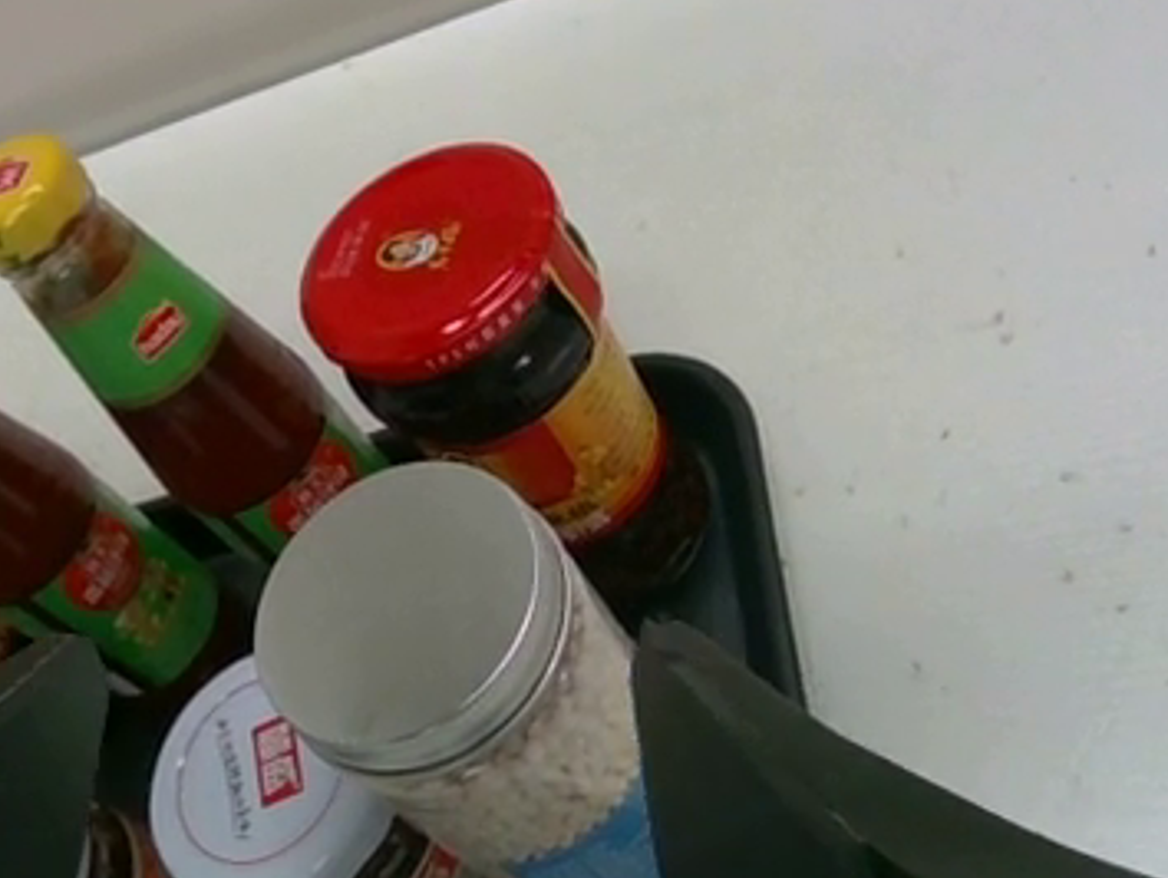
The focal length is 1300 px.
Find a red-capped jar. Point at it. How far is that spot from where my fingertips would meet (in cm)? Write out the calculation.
Where the fingertips would meet: pixel (364, 658), depth: about 14.9 cm
Red-capped jar: pixel (450, 288), depth: about 28.8 cm
Ahead = object depth - fingertip depth = 28.8 - 14.9 = 13.9 cm
Right of the fingertips: about 1.4 cm
Down from the fingertips: about -6.4 cm
Straight-line distance = sqrt(ahead^2 + right^2 + down^2) = sqrt(13.9^2 + 1.4^2 + (-6.4)^2) = 15.4 cm
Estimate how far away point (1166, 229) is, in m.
0.368
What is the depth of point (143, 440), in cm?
34.0
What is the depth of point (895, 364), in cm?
38.5
